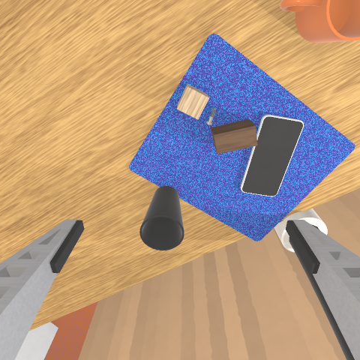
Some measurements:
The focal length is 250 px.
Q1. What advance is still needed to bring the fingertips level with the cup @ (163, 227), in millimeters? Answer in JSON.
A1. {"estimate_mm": 265}

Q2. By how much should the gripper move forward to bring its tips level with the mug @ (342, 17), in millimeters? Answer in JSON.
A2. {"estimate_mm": 323}

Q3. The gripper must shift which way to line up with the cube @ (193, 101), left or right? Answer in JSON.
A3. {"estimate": "right"}

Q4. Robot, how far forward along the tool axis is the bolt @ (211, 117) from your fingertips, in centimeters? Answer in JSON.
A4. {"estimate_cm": 31.7}

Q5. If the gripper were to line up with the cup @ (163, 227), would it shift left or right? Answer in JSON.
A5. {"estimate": "left"}

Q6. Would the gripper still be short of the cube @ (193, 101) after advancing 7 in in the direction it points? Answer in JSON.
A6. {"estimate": true}

